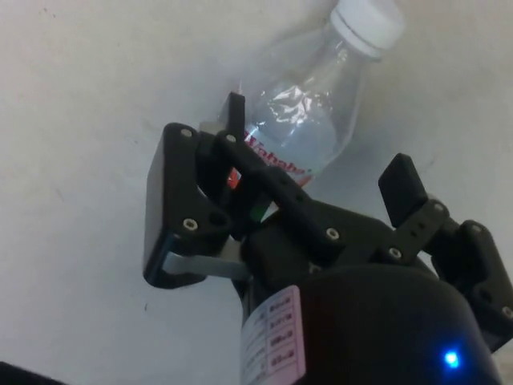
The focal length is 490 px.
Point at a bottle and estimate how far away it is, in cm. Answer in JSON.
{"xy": [303, 92], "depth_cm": 23.3}
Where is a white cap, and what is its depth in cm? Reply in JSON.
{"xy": [371, 24], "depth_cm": 21.2}
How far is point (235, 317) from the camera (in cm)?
50.3
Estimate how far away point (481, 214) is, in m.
0.38
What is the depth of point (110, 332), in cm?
52.4
